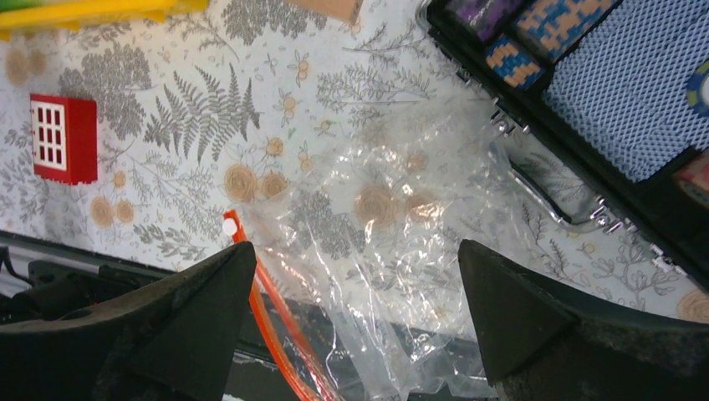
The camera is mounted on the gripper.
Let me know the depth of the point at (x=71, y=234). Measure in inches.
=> 18.7 inches.
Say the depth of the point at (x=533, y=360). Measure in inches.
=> 3.5 inches.
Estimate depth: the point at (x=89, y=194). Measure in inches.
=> 17.8 inches.
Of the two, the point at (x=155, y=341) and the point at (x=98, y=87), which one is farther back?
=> The point at (x=98, y=87).
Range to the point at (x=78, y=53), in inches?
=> 16.7 inches.
